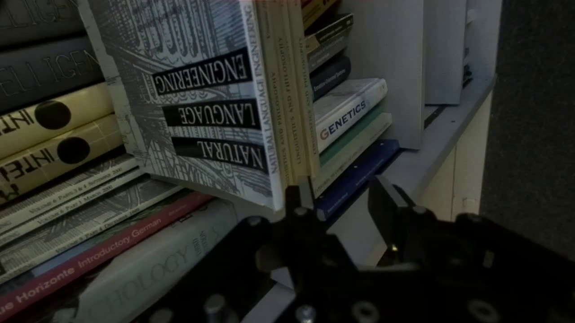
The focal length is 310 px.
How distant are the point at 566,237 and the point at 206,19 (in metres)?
1.570

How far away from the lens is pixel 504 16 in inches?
40.93

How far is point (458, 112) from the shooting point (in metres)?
0.777

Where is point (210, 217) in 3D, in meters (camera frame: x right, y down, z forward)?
(-0.068, 0.054, 0.291)

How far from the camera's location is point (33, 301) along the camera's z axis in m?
0.200

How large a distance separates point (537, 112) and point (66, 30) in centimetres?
136.5

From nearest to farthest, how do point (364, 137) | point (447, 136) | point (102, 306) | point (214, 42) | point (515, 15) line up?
1. point (214, 42)
2. point (102, 306)
3. point (364, 137)
4. point (447, 136)
5. point (515, 15)

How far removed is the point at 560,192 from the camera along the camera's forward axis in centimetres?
113.8

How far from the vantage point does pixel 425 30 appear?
1.670 ft

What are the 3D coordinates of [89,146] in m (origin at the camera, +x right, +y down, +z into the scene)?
(-0.166, -0.012, 0.264)

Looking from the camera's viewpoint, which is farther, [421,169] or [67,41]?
[421,169]

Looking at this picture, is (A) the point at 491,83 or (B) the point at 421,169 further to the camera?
(A) the point at 491,83

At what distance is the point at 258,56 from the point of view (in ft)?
0.509

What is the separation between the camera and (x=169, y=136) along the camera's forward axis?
0.739ft

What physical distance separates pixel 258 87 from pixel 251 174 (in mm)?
53

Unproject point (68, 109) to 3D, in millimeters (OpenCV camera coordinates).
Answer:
(-174, -42, 251)

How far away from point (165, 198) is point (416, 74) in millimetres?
457

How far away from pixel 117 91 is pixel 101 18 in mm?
55

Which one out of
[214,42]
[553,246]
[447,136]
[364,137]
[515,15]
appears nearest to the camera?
[214,42]

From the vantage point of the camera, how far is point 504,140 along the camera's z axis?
46.55 inches

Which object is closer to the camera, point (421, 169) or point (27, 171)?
point (27, 171)

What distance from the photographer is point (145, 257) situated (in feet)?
0.806

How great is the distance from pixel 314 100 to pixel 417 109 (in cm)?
19.0
